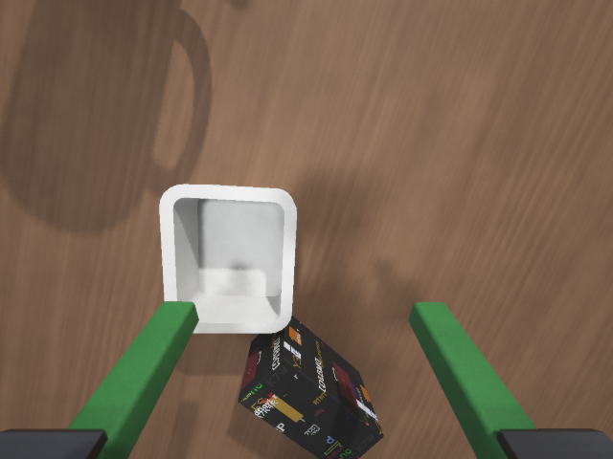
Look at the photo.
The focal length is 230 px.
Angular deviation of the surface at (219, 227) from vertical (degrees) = 90°
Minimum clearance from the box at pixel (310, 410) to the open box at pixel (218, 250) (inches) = 0.3 in
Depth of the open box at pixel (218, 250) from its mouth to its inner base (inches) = 1.3 in
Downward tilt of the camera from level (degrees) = 78°
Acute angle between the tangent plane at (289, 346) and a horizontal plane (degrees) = 90°
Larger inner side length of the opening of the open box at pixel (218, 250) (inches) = 2.8 in
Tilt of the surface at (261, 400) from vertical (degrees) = 90°
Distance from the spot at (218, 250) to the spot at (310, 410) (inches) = 4.5 in
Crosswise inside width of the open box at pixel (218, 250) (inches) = 2.3 in
